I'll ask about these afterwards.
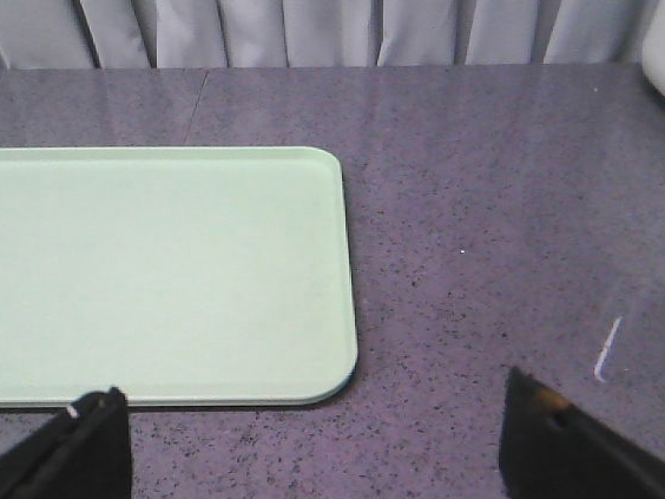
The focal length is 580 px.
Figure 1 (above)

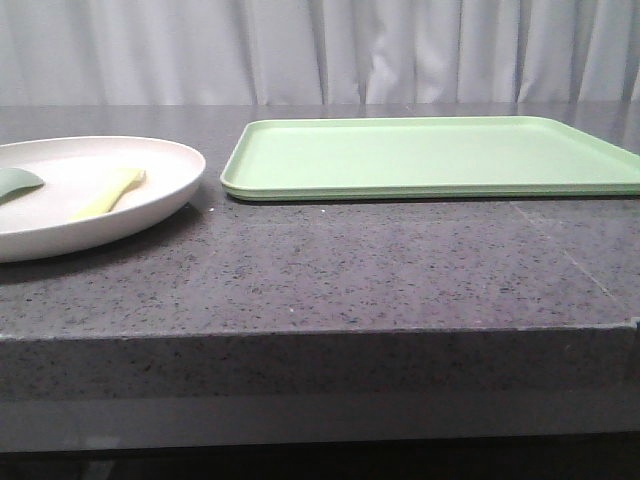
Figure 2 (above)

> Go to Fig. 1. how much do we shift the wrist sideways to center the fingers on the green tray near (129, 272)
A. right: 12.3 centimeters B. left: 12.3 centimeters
B
